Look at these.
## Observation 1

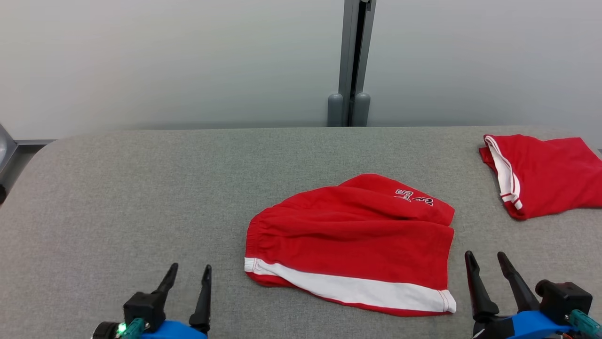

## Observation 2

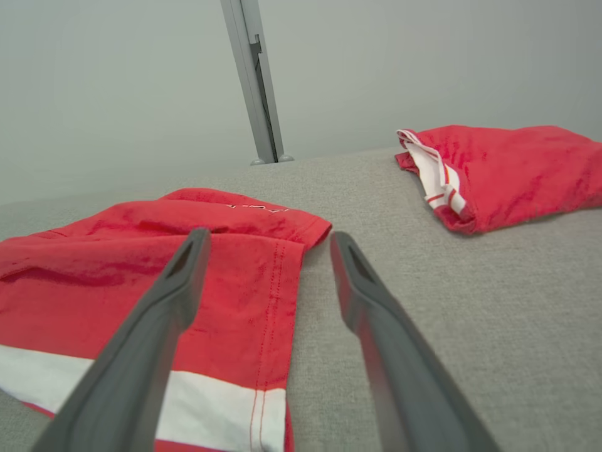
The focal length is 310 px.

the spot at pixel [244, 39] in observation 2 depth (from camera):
59.6 cm
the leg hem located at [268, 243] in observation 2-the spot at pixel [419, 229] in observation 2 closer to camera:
the leg hem located at [268, 243] in observation 2
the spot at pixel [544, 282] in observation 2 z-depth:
22.1 cm
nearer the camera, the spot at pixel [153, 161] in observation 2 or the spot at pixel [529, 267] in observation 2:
the spot at pixel [529, 267] in observation 2
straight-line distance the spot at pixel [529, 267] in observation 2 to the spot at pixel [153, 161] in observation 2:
76.9 cm
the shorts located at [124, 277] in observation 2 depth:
21.5 cm
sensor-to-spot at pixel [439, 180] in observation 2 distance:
30.2 cm
